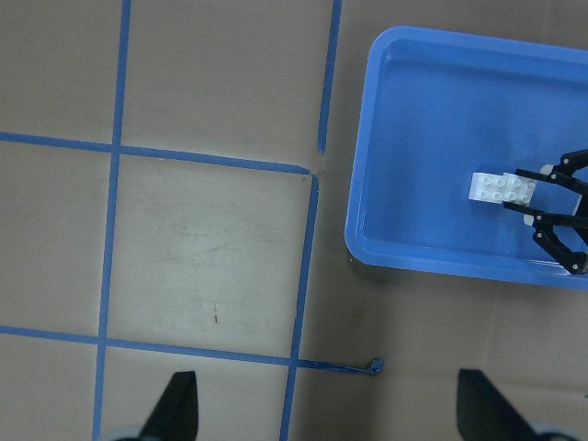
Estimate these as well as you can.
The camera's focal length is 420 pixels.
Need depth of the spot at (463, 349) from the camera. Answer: about 0.532 m
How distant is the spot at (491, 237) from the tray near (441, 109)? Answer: about 0.166 m
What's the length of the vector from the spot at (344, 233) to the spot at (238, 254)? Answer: about 0.133 m
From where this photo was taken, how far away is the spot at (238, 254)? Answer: about 0.518 m
